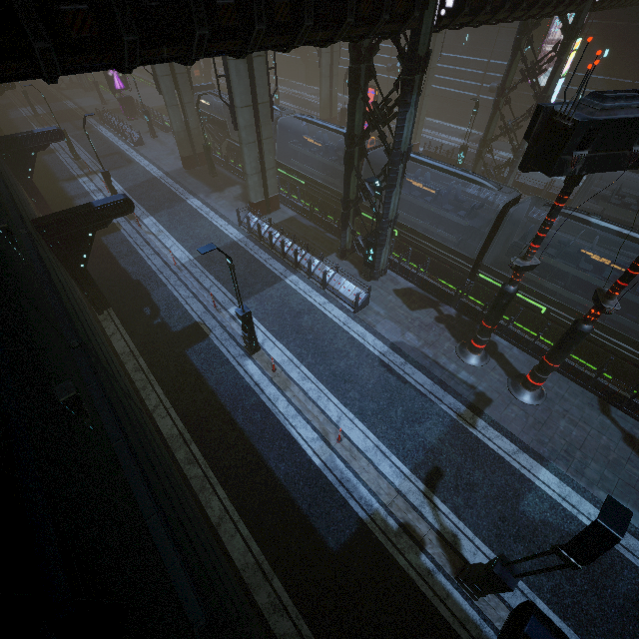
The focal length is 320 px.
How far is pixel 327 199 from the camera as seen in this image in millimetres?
21500

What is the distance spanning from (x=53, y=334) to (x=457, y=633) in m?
11.7

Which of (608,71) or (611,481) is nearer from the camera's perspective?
(611,481)

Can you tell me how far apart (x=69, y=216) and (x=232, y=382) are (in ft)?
30.3

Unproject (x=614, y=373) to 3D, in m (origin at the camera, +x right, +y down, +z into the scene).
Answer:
(12.35, 2.28, 13.38)

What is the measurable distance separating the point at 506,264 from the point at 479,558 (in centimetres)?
1309

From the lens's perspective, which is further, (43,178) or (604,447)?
(43,178)

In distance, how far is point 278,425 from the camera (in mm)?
11891

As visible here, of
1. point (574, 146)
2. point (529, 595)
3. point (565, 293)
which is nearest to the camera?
point (574, 146)

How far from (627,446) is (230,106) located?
910 inches

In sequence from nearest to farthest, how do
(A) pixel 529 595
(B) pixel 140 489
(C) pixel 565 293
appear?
(B) pixel 140 489 < (A) pixel 529 595 < (C) pixel 565 293

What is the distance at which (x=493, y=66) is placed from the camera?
3075 cm

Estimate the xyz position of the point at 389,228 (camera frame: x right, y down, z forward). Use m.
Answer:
(3.43, -4.45, 15.55)

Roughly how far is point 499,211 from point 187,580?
15.8 meters

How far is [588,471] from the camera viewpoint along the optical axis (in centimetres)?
1080

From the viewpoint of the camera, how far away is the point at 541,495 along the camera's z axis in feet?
33.8

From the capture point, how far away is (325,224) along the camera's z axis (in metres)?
20.7

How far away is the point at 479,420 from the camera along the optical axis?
12.0 metres

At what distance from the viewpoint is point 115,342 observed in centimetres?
1455

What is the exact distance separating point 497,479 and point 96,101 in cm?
5881

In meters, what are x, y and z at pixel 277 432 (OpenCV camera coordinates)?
(-1.55, 4.15, 11.70)

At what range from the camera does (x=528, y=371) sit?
13531 millimetres

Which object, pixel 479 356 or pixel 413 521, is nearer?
pixel 413 521
